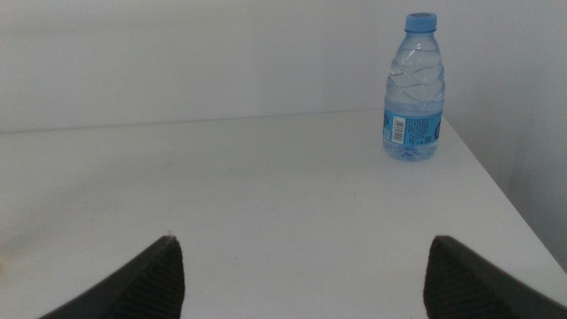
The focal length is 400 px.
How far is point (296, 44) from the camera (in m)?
0.580
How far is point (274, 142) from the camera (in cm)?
55.6
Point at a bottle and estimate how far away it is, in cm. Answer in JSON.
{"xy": [414, 98], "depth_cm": 44.1}
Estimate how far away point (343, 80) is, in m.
0.608
